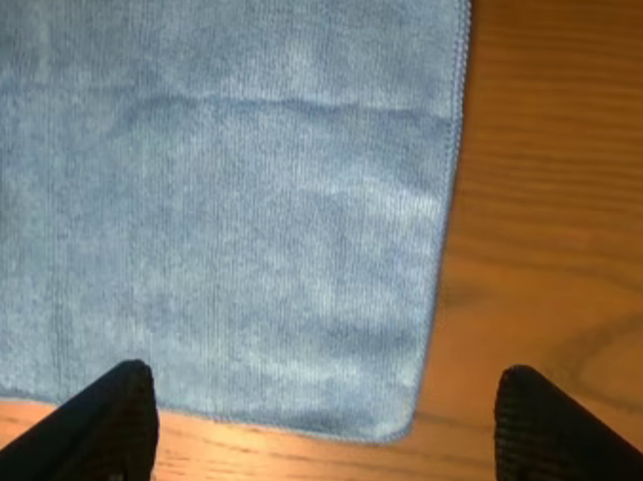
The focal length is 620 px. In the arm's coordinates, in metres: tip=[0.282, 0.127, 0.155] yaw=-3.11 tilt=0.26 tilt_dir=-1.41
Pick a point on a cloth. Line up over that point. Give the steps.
Cloth: pixel (92, 63)
Going straight down, the gripper lands at: (338, 202)
Error right in the image ≈ -0.100 m
Error up in the image ≈ 0.056 m
Image right, in the arm's axes = (cos(yaw), sin(yaw)) = (cos(-3.11), sin(-3.11)) = (-1.000, -0.032)
Image up, in the arm's axes = (-sin(yaw), cos(yaw)) = (0.032, -1.000)
Move = error right × image right + error up × image up = -0.100 × (-1.000, -0.032) + 0.056 × (0.032, -1.000) = (0.102, -0.053) m
New position = tip + move = (0.282, 0.127) + (0.102, -0.053) = (0.384, 0.074) m
Distance to move = √(0.102² + (-0.053)²) = 0.115 m
Already lined up (within 0.02 m)? 0.115 ≥ 0.02, so no
